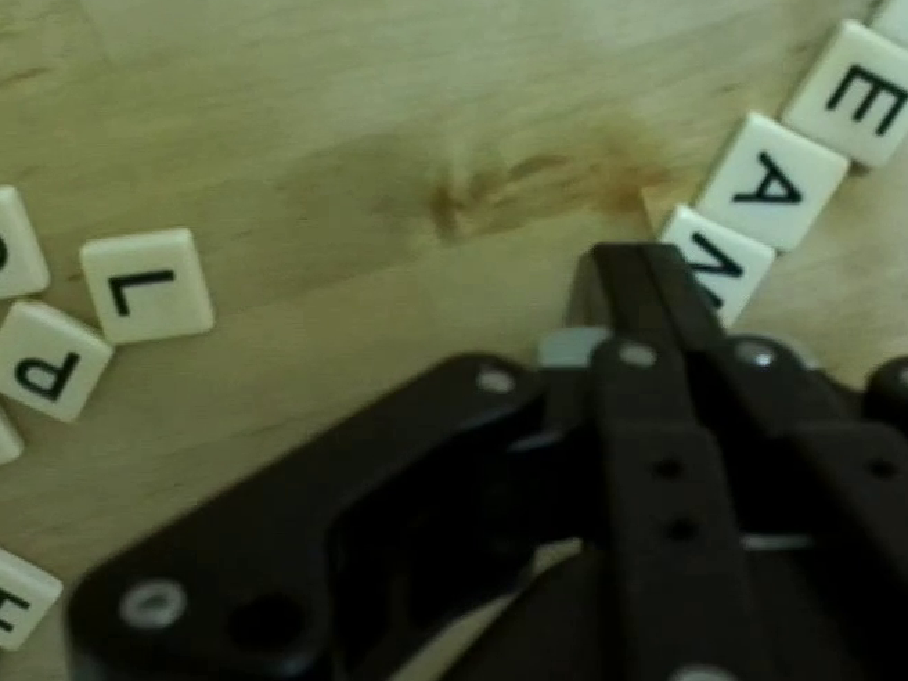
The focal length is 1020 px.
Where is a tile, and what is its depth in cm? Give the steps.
Pixel: (861, 100)
Edge pixels: (832, 149), (896, 45)
Size in pixels = √((896 - 832)² + (149 - 45)²) = 122 px
True size ≈ 1.9 cm
Distance from the camera = focal length · true size / size in pixels = 1020 · 1.9 / 122 = 15.9 cm
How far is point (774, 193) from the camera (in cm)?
16.7
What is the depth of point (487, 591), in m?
0.120
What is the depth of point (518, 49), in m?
0.159
